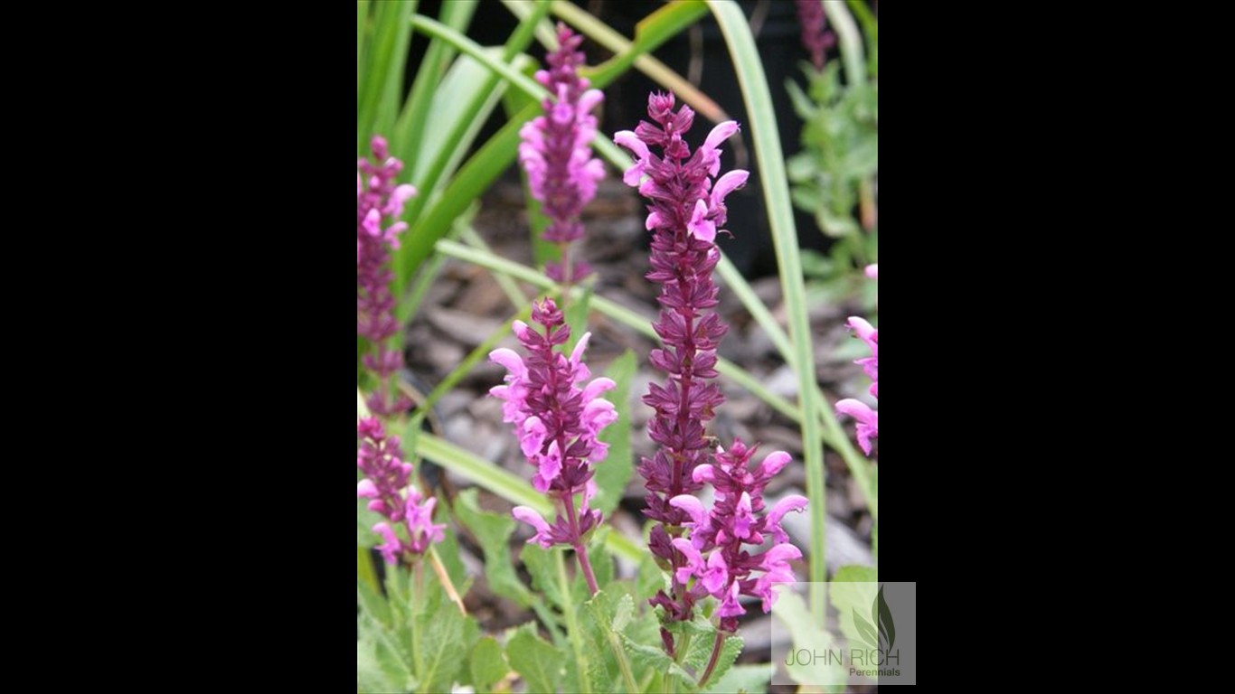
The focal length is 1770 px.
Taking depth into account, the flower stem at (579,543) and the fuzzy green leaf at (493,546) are 4.6 in apart.
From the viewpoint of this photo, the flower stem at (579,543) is 17.4 in away.
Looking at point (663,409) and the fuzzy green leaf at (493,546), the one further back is the fuzzy green leaf at (493,546).
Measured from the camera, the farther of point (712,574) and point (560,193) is point (560,193).
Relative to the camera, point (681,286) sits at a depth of 16.2 in.
